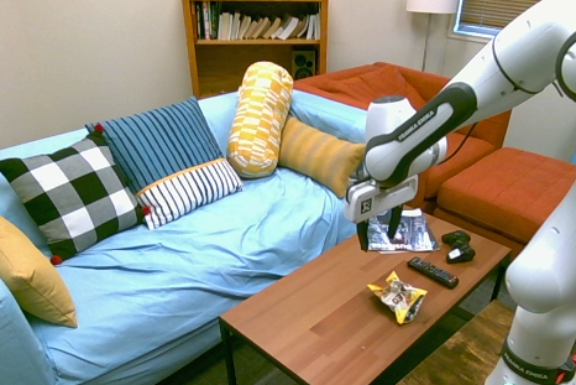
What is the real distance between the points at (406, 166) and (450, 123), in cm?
11.7
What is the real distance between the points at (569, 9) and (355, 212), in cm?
52.5
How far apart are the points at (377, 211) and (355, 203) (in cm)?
7.8
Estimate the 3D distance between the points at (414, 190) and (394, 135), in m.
0.30
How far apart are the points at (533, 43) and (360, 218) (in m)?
0.49
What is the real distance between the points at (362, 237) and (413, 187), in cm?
16.4
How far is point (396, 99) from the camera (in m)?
0.95
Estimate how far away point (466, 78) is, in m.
0.76
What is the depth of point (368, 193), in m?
1.05
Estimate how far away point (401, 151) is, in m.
0.86
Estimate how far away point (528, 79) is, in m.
0.71
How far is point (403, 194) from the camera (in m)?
1.12
